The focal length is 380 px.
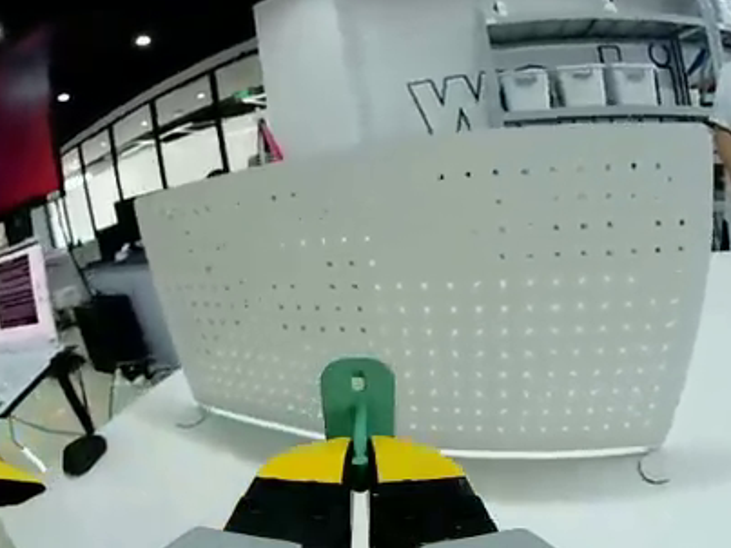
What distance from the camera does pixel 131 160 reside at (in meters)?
4.375

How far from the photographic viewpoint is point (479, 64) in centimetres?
231.9

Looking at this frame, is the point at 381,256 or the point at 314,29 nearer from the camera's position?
the point at 381,256

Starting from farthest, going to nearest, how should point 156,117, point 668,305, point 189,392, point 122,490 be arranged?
1. point 156,117
2. point 189,392
3. point 122,490
4. point 668,305

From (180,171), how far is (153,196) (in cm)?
425.5

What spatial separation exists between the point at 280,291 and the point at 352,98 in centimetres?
239.3

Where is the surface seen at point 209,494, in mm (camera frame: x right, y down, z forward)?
(-201, 289, 410)

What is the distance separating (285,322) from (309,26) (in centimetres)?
267.2

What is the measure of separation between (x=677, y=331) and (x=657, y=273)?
73 mm

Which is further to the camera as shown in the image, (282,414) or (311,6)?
(311,6)

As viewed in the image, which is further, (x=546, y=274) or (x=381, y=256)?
(x=381, y=256)

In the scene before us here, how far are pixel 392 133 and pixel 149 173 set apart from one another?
3.438 metres

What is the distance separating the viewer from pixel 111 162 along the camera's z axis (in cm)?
447.1

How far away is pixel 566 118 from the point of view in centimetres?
182.7

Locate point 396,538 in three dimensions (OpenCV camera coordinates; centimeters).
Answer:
(0.6, 5.2, 6.2)

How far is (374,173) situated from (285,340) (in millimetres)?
238

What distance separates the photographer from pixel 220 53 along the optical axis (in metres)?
3.368

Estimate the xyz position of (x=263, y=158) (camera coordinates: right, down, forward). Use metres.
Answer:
(-0.752, -0.851, 2.681)

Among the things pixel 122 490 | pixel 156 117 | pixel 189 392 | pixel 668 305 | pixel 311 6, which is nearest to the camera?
pixel 668 305

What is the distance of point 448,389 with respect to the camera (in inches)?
16.09

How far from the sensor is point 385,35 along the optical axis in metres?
2.457

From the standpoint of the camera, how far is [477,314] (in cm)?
36.7

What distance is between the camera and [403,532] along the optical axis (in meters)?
0.064
